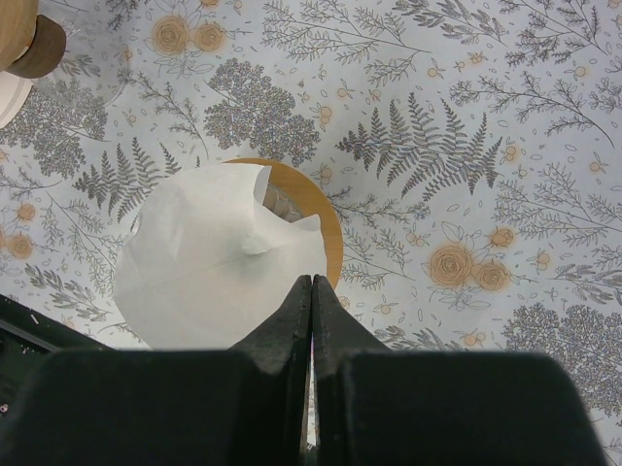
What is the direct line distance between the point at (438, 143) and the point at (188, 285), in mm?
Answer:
280
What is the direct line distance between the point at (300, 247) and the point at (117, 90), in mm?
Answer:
333
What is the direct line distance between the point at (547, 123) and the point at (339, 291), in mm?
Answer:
257
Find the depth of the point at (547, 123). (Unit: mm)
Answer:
358
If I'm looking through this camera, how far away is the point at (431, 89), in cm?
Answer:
36.5
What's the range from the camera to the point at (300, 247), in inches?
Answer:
7.2
